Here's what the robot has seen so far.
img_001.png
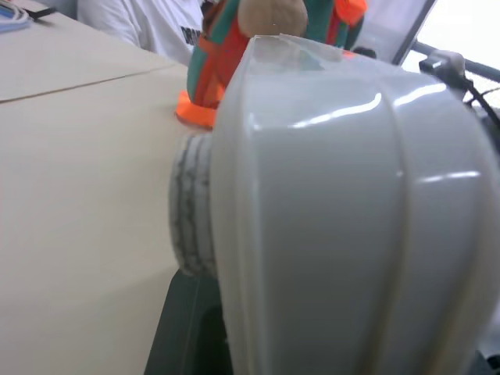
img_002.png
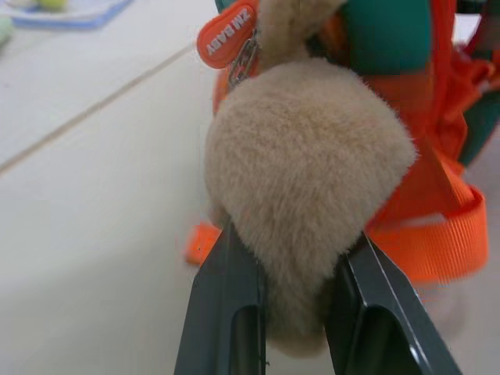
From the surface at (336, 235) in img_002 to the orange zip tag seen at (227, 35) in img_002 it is 7.6cm.
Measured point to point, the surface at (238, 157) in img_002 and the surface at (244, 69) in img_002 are 4.1cm apart.
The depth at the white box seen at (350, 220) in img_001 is 6.1cm.
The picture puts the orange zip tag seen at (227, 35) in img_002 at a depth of 10.1cm.
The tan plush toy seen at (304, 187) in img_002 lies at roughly 6.3cm from the camera.
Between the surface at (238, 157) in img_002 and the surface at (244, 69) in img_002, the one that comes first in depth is the surface at (238, 157) in img_002.
